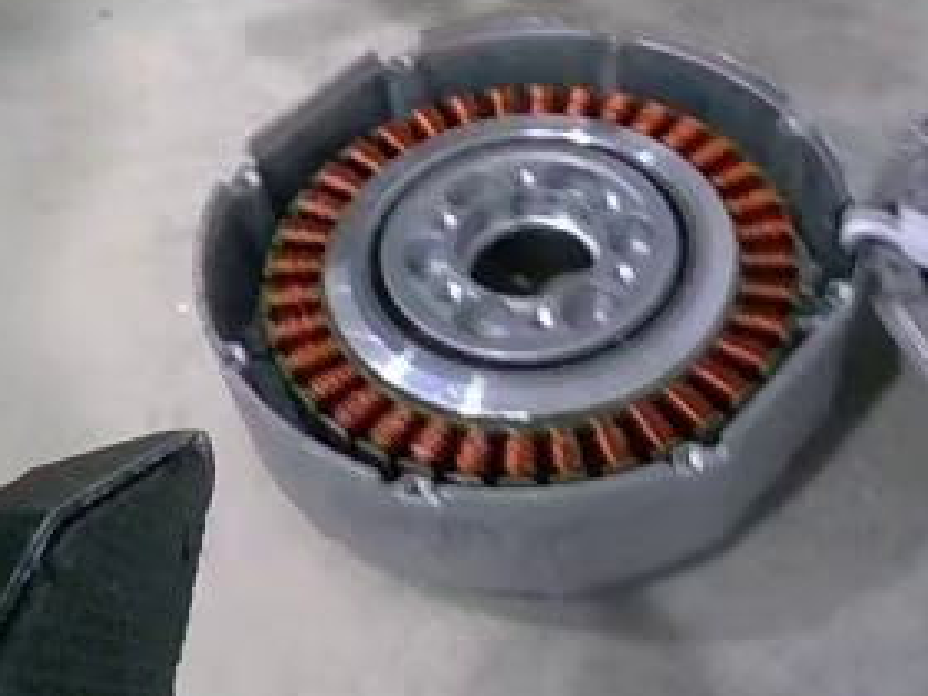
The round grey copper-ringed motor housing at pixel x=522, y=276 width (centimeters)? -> I'd put it at 9.1 cm.
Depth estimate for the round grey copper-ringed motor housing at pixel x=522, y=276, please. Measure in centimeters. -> About 19.9 cm from the camera.
